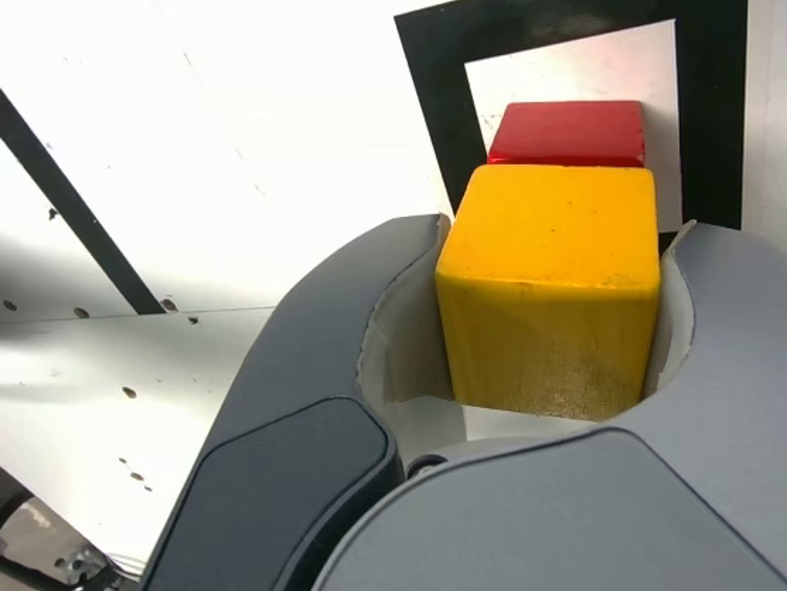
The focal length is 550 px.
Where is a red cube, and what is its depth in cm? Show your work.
Location: (573, 132)
Opposite edges: (496, 133), (643, 133)
Apparent span = 643 - 496 = 147 px
Actual span ≈ 4.0 cm
Depth = focal length × actual span / apparent span = 550 × 4.0 / 147 = 15.0 cm
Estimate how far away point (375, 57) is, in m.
0.177
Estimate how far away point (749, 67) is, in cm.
15.4
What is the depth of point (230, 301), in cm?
26.8
